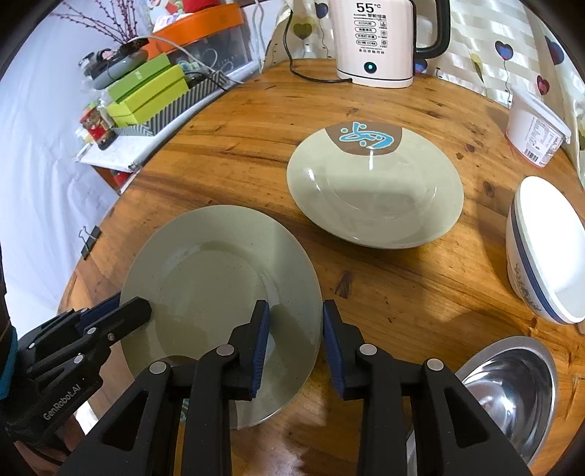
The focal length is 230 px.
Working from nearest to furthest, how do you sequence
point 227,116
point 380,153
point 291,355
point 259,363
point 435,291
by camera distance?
point 259,363
point 291,355
point 435,291
point 380,153
point 227,116

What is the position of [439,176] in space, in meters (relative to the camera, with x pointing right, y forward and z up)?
(0.126, 0.155, 0.062)

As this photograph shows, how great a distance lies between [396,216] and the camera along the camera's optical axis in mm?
154

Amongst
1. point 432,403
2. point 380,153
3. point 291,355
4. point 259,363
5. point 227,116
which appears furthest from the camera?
point 227,116

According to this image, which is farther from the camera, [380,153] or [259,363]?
[380,153]

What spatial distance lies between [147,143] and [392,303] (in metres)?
0.467

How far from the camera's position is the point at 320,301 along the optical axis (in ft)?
0.378

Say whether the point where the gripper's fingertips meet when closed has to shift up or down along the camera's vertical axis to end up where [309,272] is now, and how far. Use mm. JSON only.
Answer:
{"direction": "up", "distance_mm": 24}

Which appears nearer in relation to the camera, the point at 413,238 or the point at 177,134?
the point at 413,238

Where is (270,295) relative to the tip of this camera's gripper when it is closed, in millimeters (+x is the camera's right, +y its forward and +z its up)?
(-14, 2, 9)

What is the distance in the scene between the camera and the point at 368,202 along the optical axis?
0.166 metres

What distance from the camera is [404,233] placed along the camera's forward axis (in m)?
0.139

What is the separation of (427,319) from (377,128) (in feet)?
0.600

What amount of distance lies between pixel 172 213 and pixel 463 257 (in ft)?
0.896

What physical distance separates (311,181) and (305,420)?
0.571ft

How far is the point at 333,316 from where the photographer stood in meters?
0.102

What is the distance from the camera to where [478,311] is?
115 mm

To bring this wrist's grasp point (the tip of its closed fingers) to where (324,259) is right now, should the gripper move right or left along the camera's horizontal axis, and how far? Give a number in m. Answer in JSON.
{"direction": "right", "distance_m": 0.021}

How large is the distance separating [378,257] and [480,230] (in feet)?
0.339

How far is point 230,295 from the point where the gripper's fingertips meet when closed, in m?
0.042

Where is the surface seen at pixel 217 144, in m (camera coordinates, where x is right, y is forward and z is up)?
(-0.097, 0.259, 0.135)

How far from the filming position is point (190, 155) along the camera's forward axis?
0.859 feet

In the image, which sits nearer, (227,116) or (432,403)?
(432,403)

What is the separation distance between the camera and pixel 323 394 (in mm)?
115

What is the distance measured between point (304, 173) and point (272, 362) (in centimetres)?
14.4

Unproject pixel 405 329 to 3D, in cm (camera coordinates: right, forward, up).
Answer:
(7.2, 12.4, -5.2)

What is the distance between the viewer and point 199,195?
0.708 feet
